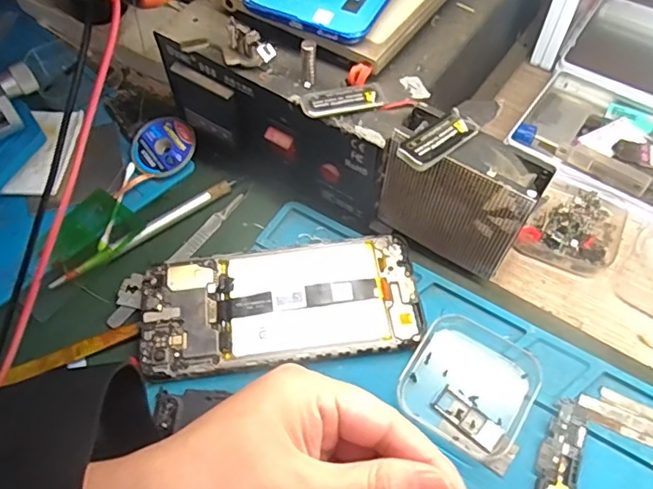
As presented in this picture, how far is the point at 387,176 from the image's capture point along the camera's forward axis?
0.314m

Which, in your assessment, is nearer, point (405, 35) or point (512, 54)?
point (405, 35)

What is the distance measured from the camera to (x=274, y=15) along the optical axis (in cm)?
29.8

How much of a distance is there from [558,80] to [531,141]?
71 millimetres

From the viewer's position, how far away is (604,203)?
0.359 metres

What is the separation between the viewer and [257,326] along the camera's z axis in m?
0.308

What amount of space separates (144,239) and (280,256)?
9.1 cm

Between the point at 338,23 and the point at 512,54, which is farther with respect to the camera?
the point at 512,54

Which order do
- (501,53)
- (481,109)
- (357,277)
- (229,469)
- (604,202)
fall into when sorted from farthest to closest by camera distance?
(501,53) → (604,202) → (357,277) → (481,109) → (229,469)

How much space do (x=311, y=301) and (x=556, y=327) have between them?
14.4cm

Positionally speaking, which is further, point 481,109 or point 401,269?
point 401,269

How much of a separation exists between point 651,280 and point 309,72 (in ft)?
0.788

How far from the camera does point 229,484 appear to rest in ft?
0.619

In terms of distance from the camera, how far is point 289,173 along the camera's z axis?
0.354m

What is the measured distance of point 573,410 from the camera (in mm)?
289

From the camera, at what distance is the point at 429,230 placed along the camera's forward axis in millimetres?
323

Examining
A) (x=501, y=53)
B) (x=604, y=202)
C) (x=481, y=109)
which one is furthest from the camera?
(x=501, y=53)

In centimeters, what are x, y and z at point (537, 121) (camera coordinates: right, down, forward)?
(15.5, -9.0, 40.6)

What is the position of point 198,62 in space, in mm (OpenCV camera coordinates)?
(-76, -109, 324)

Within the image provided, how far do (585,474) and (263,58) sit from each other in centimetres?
27.7

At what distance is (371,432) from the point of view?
218 millimetres

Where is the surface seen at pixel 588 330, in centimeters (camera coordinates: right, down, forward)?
(15.3, 5.0, 32.3)

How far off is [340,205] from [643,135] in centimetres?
22.7
